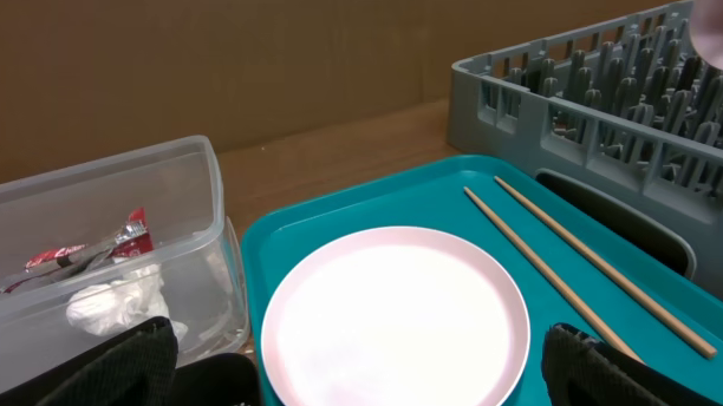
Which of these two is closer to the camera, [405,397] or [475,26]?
[405,397]

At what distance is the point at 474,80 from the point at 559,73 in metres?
0.186

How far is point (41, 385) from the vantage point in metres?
0.061

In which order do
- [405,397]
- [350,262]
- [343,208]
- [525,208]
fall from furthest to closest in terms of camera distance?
[343,208] > [525,208] > [350,262] > [405,397]

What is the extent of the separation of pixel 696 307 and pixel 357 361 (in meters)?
0.238

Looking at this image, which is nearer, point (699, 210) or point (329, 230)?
point (699, 210)

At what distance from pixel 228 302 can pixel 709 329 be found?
1.089 ft

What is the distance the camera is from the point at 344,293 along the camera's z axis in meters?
0.315

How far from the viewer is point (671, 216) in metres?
0.290

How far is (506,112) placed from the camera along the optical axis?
1.390ft

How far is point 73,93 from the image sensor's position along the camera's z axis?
0.493 m

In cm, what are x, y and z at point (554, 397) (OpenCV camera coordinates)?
(4.6, 4.6, 9.1)

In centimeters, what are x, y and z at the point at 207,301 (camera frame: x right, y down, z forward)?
(-10.8, 6.9, 26.8)

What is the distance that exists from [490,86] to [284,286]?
1.013 feet

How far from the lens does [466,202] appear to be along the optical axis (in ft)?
1.325

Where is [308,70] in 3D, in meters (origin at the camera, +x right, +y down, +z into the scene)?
(-0.078, -0.198, 0.571)

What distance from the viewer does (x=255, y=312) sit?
298 mm

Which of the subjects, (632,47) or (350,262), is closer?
(350,262)

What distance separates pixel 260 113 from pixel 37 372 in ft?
1.383

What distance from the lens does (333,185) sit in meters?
0.471

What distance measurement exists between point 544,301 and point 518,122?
0.647ft

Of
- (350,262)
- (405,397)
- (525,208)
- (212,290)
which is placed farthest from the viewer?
(525,208)

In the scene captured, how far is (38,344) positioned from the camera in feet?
0.756
